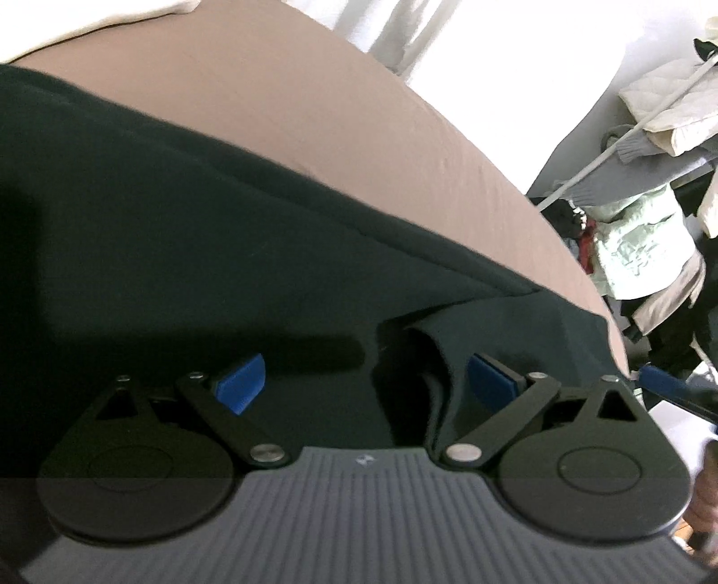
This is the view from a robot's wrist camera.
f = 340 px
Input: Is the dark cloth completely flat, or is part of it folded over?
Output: Part of the dark cloth is folded over near its right end.
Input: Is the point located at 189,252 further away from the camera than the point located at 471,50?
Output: no
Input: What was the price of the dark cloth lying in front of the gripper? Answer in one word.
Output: Unknown
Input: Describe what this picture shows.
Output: A gripper with blue-padded fingers is positioned over a dark cloth spread on a brownish-pink surface, with white fabric and assorted clothes in the background.
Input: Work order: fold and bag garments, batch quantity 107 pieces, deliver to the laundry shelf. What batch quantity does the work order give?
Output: 107 pieces
